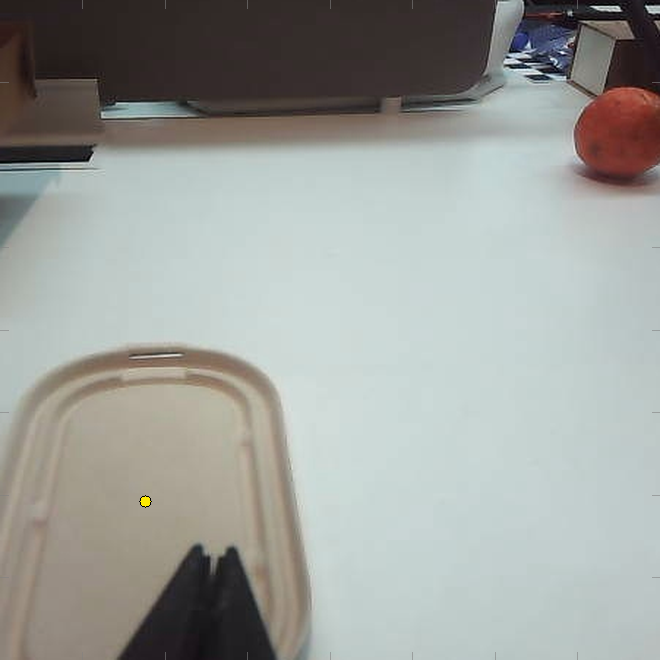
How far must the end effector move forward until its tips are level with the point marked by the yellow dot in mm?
approximately 137 mm
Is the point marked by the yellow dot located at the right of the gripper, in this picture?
no
